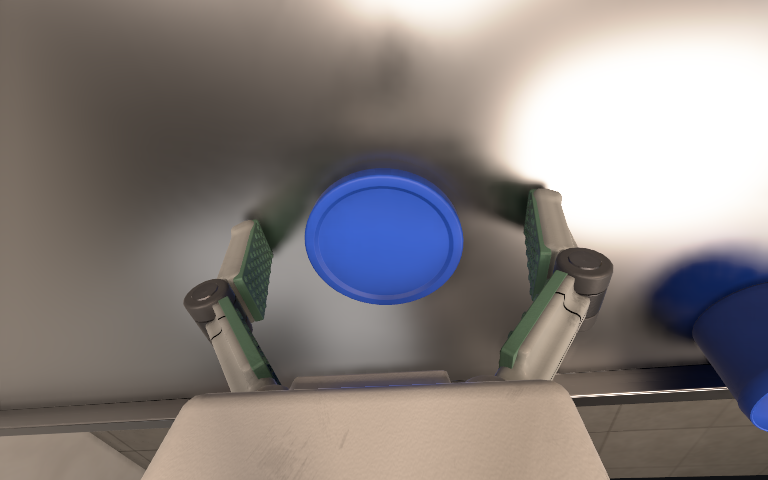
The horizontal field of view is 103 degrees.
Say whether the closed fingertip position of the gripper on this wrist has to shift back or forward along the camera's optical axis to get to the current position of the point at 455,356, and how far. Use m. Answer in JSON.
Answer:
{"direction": "forward", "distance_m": 0.059}

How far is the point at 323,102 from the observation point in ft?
0.415

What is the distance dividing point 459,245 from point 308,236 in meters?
0.075

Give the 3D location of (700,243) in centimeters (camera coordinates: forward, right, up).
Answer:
(15.7, 16.1, -0.2)

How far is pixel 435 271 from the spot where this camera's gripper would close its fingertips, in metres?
0.035

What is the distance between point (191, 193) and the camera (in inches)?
6.01

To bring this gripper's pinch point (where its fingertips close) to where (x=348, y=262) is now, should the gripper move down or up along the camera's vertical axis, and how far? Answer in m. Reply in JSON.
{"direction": "down", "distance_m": 0.019}

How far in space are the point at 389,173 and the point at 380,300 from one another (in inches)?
2.99

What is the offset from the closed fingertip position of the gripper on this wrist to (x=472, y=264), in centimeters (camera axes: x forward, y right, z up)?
(1.3, 4.6, -2.1)

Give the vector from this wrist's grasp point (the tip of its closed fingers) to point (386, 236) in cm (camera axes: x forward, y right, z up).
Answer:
(-0.4, -0.2, -0.6)

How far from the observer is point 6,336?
22.5cm

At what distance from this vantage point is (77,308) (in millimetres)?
204

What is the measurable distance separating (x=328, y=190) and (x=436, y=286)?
0.077 metres

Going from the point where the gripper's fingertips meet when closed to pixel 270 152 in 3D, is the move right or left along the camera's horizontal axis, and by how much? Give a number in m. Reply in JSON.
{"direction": "left", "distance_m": 0.054}

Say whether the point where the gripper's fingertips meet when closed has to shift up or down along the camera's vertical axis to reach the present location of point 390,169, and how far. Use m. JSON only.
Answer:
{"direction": "up", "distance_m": 0.025}

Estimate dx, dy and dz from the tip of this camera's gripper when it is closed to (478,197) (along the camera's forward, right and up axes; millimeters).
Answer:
(-10, 42, 13)

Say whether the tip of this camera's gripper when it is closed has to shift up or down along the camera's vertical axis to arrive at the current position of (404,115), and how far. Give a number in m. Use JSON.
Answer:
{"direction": "up", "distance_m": 0.044}

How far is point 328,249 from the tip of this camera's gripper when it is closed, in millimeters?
34

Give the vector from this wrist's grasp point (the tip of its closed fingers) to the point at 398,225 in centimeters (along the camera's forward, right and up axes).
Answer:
(-0.8, 0.4, 0.0)

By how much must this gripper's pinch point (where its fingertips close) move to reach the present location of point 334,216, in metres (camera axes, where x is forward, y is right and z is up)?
(-0.010, -0.027, 0.004)
